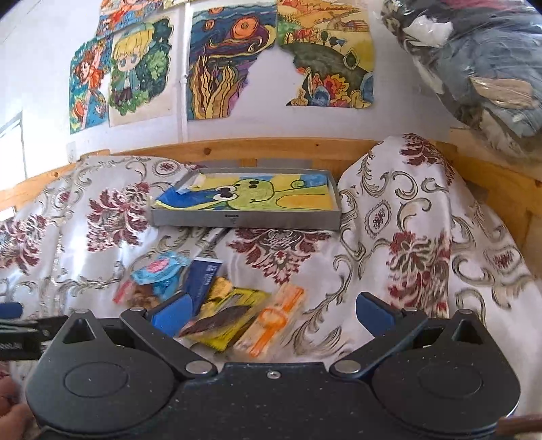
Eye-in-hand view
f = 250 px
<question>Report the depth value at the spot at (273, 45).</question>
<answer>55.0 cm</answer>
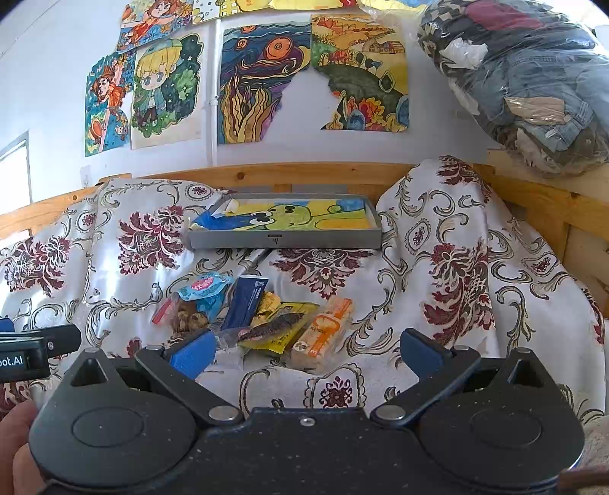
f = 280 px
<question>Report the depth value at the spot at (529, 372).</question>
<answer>6.1 cm</answer>
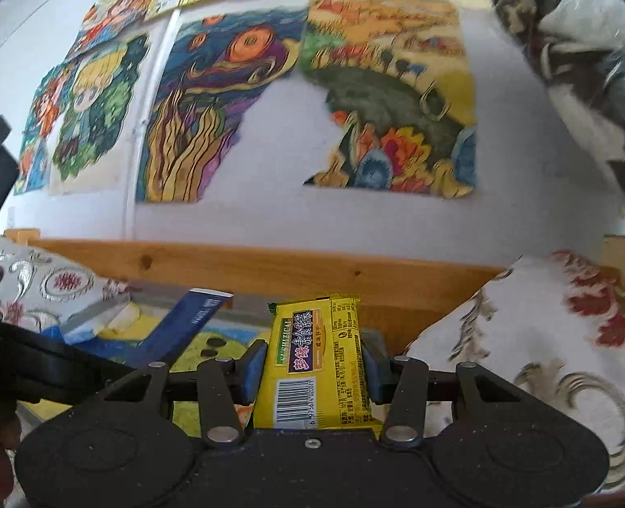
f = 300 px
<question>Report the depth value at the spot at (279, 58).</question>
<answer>40.6 cm</answer>
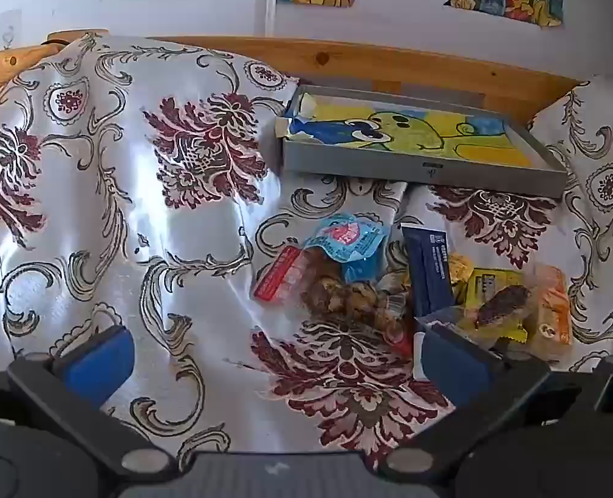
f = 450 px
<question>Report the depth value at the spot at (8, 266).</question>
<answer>27.8 cm</answer>
